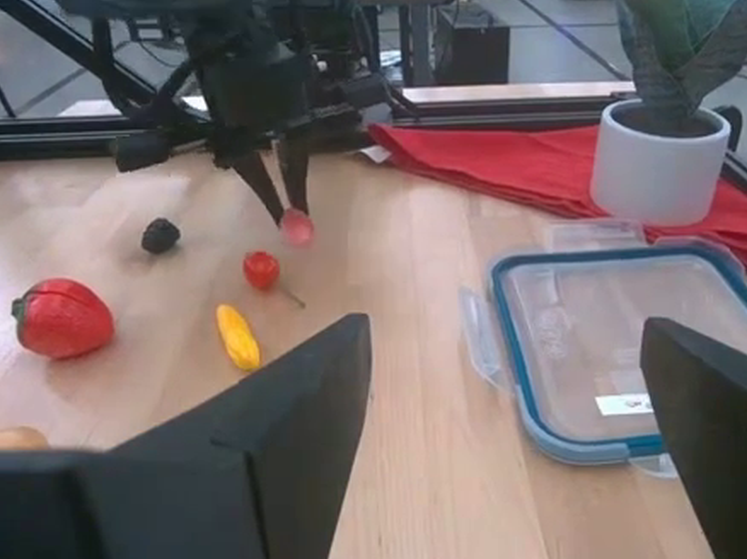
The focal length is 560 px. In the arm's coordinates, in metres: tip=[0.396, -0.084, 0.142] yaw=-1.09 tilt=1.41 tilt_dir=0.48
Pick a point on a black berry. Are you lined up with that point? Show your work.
Black berry: at (162, 234)
Going straight down, the gripper lands: below the picture
Gap right in the picture ~ -0.230 m
Gap up in the picture ~ 0.287 m
Picture right, in the arm's axes = (cos(yaw), sin(yaw)) = (cos(-1.09), sin(-1.09)) = (0.462, -0.887)
Picture up, in the arm's axes = (-sin(yaw), cos(yaw)) = (0.887, 0.462)
Move = gap right * picture right + gap up * picture up = -0.230 * (0.462, -0.887) + 0.287 * (0.887, 0.462) = (0.148, 0.337) m
Target = tip + move = (0.396, -0.084) + (0.148, 0.337) = (0.544, 0.253) m
Length of the move = sqrt(0.148**2 + 0.337**2) = 0.368 m
Lined up (within 0.02 m)? 0.368 >= 0.02, so no
